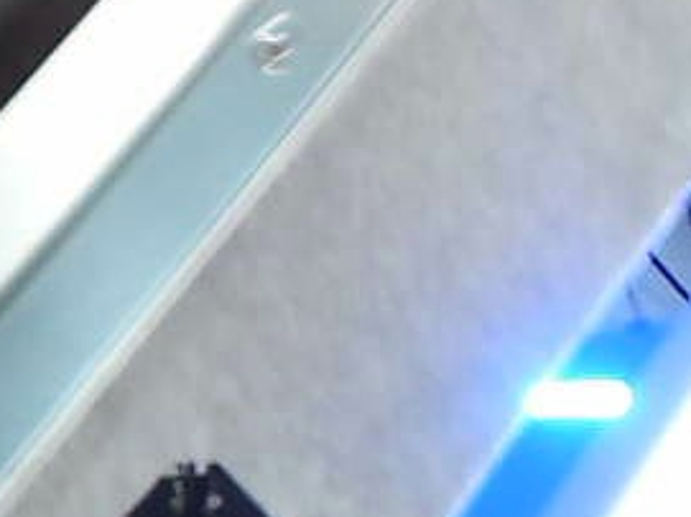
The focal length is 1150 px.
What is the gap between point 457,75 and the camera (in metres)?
0.27

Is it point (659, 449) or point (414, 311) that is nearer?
point (414, 311)

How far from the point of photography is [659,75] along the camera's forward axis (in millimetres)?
295

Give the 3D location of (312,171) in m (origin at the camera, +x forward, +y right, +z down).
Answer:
(0.255, -0.007, -0.019)

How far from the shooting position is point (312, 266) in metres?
0.25

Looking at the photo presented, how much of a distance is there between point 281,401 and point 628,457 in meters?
0.10

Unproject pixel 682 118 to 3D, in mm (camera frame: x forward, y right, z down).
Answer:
(297, 81, -34)

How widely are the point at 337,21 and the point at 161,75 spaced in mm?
35

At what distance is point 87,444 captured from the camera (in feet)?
0.76

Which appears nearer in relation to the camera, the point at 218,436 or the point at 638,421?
the point at 218,436

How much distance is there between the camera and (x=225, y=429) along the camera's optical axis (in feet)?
0.80

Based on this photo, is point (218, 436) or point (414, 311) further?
point (414, 311)

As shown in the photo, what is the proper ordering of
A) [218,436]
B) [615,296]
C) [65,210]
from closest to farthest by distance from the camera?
[65,210] → [218,436] → [615,296]

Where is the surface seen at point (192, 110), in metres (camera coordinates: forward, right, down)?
(0.195, -0.026, -0.025)

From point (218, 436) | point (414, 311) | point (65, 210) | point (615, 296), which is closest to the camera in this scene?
point (65, 210)

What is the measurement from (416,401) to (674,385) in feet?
0.25

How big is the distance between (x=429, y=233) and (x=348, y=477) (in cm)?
5.8

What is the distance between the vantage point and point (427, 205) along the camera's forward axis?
0.873 ft

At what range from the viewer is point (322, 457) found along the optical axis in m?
0.25

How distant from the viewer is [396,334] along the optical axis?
26.1 centimetres

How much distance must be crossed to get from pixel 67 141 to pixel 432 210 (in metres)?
0.10

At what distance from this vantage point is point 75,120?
18.7cm
